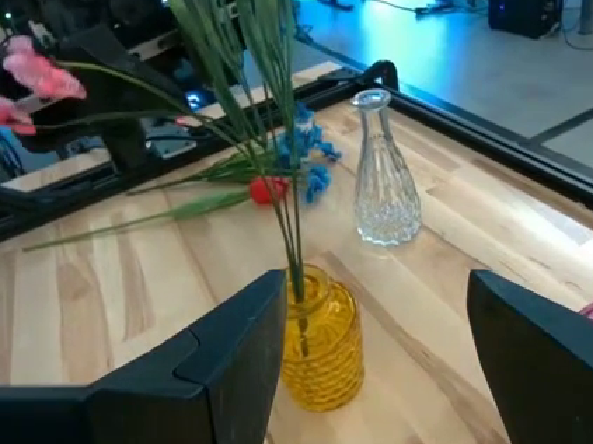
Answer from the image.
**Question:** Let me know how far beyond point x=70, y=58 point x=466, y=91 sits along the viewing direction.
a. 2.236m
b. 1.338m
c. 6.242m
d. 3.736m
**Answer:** a. 2.236m

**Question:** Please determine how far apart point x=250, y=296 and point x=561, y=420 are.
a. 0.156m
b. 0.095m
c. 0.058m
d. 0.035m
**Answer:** c. 0.058m

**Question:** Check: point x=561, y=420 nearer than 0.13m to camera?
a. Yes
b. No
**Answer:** a. Yes

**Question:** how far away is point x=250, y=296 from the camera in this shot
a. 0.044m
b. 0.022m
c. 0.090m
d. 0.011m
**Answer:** c. 0.090m

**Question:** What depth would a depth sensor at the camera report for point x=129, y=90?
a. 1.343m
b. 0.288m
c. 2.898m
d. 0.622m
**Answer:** b. 0.288m

